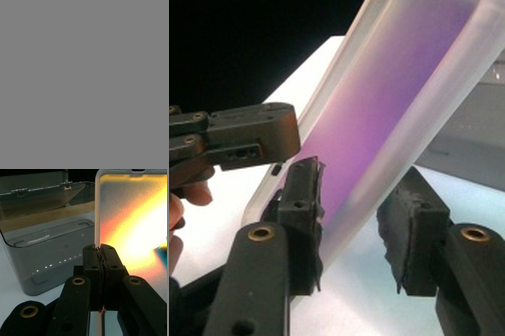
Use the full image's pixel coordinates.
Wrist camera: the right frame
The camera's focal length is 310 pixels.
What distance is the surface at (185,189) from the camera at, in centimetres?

~15.7 centimetres.

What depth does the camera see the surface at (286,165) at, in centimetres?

~15.9 centimetres.

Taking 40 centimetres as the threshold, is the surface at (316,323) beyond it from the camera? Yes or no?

No.

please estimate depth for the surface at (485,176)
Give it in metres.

~0.247 metres.

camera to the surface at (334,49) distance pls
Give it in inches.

~20.3 inches.

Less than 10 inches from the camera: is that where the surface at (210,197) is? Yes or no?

Yes.

